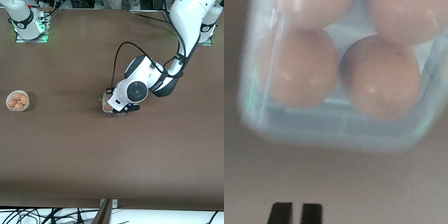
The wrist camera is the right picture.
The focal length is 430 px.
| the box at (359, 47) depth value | 22 centimeters |
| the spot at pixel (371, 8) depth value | 20 centimeters |
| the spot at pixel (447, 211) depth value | 38 centimeters |
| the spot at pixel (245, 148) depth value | 30 centimeters |
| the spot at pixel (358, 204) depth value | 36 centimeters |
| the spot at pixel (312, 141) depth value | 31 centimeters |
